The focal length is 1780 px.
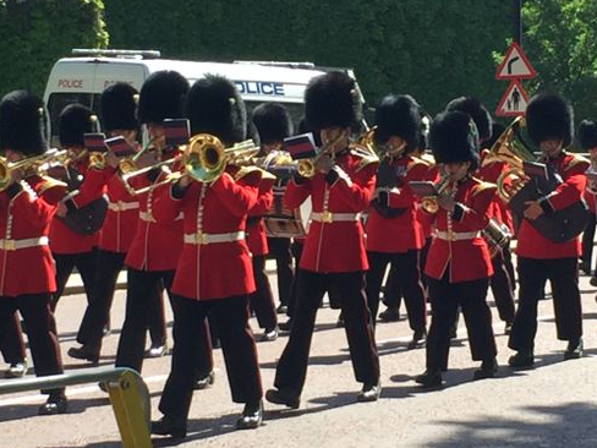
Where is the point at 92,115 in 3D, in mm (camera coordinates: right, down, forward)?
(-1523, -800, 13175)

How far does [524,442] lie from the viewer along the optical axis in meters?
8.97

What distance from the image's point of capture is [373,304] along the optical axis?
12.9 meters

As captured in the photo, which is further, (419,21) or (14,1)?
(419,21)

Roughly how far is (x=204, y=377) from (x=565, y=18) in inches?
841

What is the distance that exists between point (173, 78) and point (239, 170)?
2.46 m

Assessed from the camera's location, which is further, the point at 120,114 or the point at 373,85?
the point at 373,85

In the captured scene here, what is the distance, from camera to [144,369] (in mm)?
11745

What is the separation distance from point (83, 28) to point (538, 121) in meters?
14.4

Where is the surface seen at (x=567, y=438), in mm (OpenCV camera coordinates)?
(1368, 1093, 9089)

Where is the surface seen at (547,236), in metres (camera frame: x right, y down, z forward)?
(1.64, 0.09, 11.75)

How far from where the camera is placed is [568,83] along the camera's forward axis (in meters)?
31.2

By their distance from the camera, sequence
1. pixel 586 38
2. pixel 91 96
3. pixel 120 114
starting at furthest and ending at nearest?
pixel 586 38, pixel 91 96, pixel 120 114

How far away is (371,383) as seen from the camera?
10.4 metres

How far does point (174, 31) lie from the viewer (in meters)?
30.7

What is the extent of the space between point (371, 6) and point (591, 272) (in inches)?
538

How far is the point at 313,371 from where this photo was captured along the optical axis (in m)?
11.8

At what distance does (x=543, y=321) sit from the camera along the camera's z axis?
14620 mm

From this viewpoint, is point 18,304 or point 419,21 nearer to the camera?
point 18,304

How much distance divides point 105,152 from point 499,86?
23.0 m

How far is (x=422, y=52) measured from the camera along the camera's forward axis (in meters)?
33.5

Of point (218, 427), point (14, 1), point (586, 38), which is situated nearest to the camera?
point (218, 427)

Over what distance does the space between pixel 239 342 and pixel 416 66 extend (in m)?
24.5
